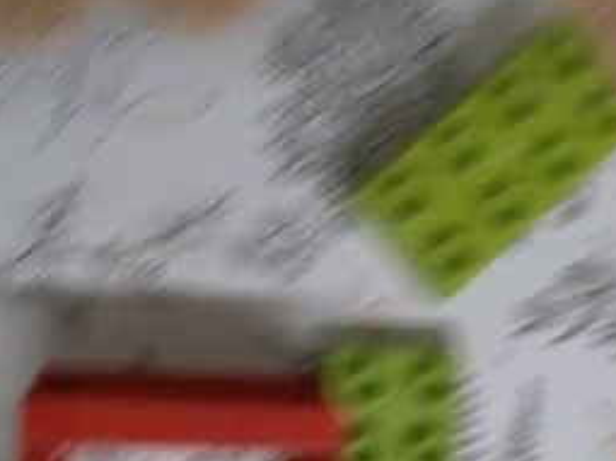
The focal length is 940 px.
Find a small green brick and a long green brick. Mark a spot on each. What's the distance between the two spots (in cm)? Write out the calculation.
Small green brick: pixel (542, 121), depth ≈ 20.9 cm
Long green brick: pixel (392, 387), depth ≈ 21.7 cm
Offset in the image plane ≈ 6.8 cm
Depth offset = 21.7 - 20.9 = 0.8 cm
Total distance = √(offset in the image plane² + depth offset²) = √(6.8² + 0.8²) = 6.8 cm
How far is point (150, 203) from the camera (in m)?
0.21
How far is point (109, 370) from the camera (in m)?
0.21
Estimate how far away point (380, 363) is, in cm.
21.8
